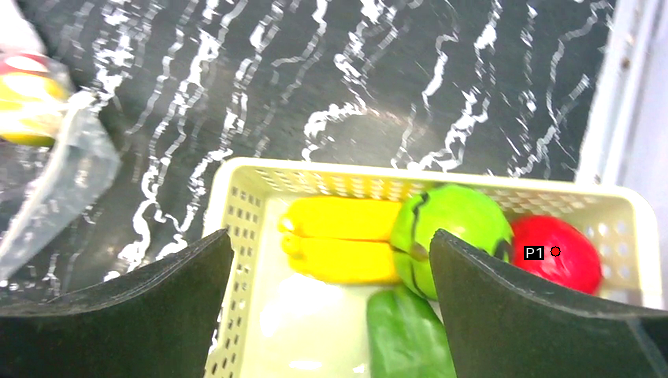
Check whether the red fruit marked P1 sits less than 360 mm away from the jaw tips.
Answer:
yes
